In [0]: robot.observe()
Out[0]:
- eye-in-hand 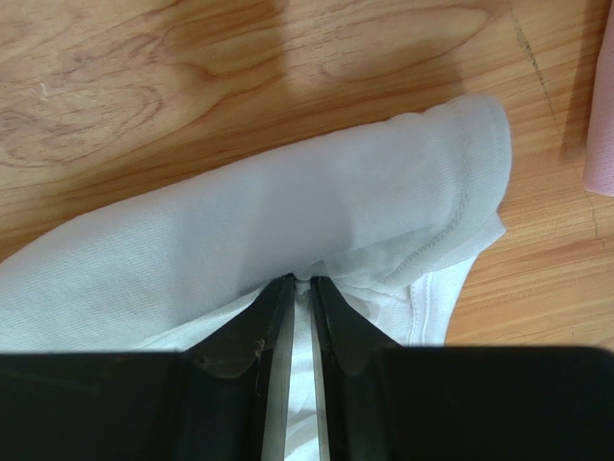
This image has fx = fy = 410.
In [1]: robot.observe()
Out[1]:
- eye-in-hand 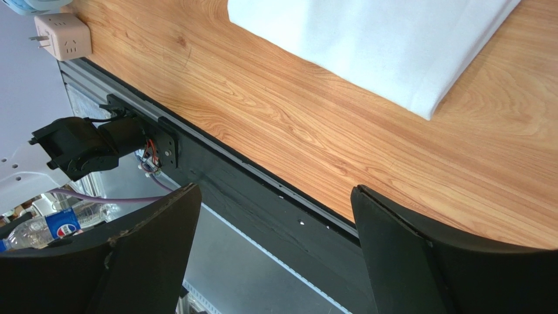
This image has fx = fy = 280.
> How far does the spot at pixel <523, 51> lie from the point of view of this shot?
7.0 in
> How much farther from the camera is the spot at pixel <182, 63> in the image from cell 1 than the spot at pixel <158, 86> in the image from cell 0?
11.1 in
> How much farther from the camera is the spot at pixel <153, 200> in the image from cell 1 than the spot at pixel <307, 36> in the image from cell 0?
21.1 in
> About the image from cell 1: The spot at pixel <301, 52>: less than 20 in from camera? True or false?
true
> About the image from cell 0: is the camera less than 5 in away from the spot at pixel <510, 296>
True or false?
false
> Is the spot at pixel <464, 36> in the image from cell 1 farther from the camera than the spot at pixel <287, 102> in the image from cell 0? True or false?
true
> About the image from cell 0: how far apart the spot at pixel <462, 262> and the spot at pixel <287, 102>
3.7 in
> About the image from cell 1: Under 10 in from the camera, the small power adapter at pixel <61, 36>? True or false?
false
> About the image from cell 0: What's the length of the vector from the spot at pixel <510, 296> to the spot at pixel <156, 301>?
6.1 in
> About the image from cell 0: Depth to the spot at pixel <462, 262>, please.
6.3 in
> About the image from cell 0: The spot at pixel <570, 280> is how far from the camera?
7.6 in
